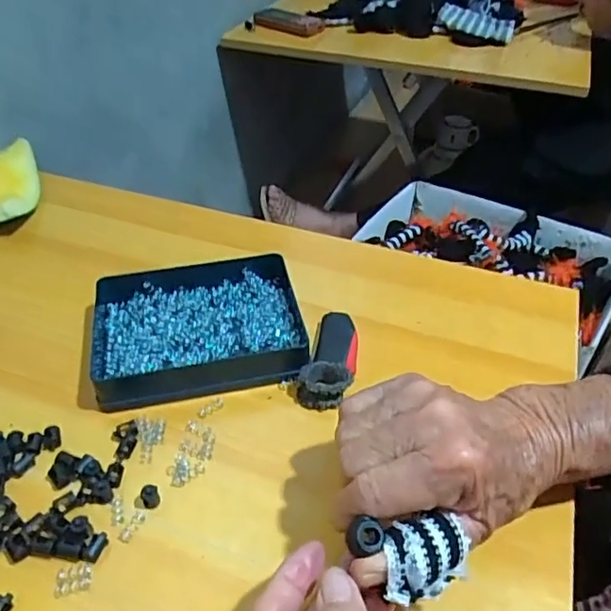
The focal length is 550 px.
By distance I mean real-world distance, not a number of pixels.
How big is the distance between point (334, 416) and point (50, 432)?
7.20 inches

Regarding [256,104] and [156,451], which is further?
[256,104]

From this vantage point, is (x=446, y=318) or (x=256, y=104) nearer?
(x=446, y=318)

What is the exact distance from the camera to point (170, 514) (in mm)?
317

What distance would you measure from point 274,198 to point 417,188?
1.017 ft

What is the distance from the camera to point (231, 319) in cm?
42.1

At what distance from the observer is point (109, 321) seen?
41.7 cm

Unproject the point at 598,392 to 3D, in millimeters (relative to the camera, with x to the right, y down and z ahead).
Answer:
(162, 48, 303)

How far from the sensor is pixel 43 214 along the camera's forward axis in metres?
0.543

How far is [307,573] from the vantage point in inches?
9.77

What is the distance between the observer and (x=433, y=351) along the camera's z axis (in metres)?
0.407

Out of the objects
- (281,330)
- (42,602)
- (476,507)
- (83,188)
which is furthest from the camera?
(83,188)

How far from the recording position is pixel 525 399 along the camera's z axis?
306 millimetres

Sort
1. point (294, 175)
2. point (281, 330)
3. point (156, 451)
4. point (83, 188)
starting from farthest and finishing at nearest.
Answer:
1. point (294, 175)
2. point (83, 188)
3. point (281, 330)
4. point (156, 451)

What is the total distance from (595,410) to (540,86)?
2.313 feet

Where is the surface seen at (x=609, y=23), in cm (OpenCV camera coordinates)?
(49.7, -46.2, 89.6)

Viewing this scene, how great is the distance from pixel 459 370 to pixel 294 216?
83.9 centimetres

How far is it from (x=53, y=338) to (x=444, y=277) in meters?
0.321

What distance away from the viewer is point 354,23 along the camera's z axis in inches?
38.71

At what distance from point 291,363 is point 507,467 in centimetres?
16.4

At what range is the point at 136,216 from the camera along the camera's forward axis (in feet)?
1.773

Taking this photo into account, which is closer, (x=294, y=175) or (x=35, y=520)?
(x=35, y=520)

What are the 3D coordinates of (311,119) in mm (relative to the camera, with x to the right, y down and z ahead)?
(16, -501, 1473)
